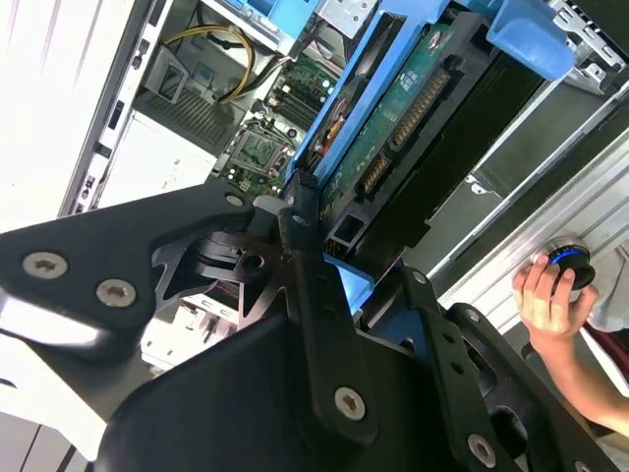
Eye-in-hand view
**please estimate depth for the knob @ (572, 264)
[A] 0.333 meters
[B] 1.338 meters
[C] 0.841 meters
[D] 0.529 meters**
D

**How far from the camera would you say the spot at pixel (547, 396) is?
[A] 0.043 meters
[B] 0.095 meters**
B

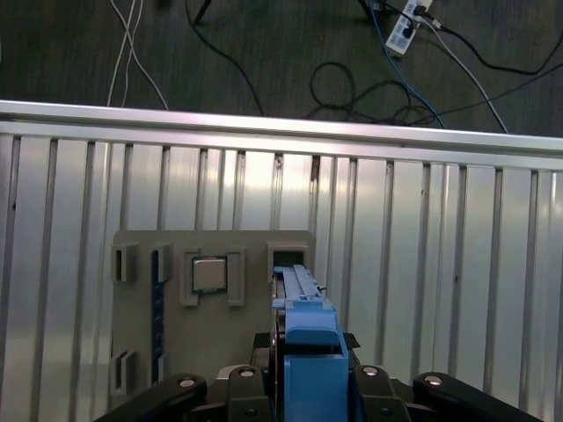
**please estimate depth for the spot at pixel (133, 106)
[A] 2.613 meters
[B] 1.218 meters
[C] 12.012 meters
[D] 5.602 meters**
B

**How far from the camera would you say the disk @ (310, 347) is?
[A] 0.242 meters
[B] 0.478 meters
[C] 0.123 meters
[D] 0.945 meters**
C

